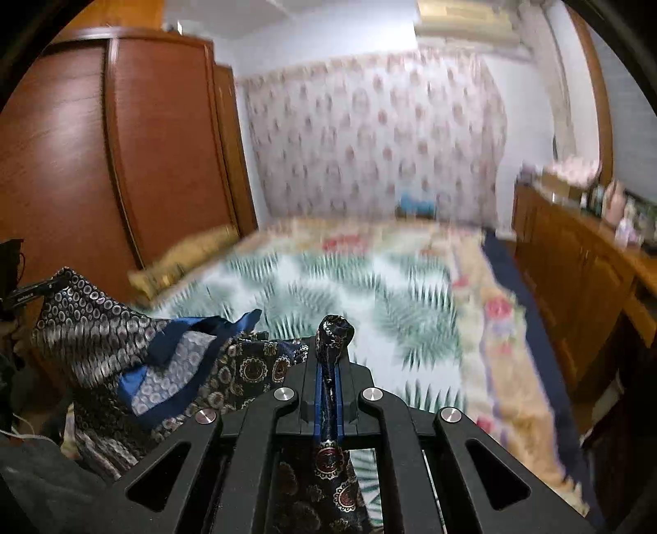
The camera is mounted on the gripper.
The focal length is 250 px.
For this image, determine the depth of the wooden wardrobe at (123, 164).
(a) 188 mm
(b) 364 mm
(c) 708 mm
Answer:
c
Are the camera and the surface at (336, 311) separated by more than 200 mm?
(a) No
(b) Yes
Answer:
b
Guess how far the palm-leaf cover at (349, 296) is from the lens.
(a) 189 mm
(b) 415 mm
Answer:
b
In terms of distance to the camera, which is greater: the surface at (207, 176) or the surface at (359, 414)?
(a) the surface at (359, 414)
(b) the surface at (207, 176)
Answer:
b
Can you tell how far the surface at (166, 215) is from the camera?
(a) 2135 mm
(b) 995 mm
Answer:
b
